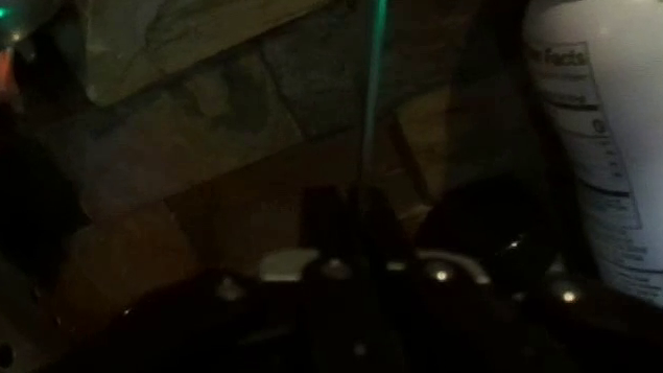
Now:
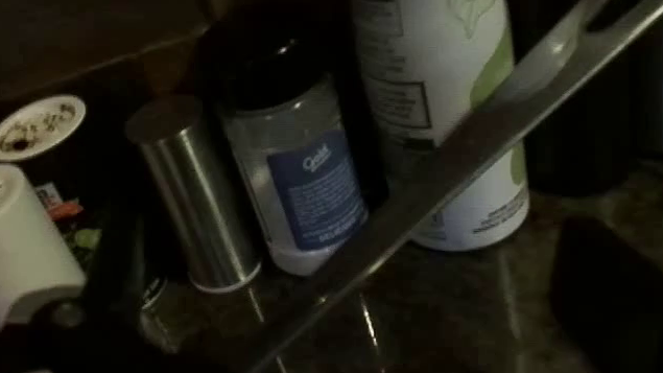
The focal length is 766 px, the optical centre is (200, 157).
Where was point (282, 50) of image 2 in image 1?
[513, 244]
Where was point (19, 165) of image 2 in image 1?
hidden
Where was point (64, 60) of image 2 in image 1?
[286, 242]
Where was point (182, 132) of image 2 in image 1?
hidden
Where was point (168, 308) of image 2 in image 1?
out of view
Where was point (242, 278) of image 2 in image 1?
out of view
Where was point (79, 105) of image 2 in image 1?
hidden
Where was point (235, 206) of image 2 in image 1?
out of view
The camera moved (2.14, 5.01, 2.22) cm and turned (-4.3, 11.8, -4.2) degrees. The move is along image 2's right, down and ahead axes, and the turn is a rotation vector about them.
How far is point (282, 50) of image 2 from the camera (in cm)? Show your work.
Same point in image 1: (513, 244)
Lens distortion: small
Without the rotation = (513, 244) rotated by (4.3, -11.8, 4.2) degrees = (335, 198)
Disparity in y = 198 - 50 = 148 px
Pixels from centre = 198 - 157 = 41 px
Depth = (focal length · move down - pixels from centre · move ahead) / disparity = (766 · 5.01 - 41 · 2.22) / 148 = (3837.66 - 91.02) / 148 = 3746.64 / 148 = 25.3 cm
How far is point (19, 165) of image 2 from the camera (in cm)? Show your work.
Same point in image 1: hidden, so can't triangulate
Depth ≈ 27.7 cm
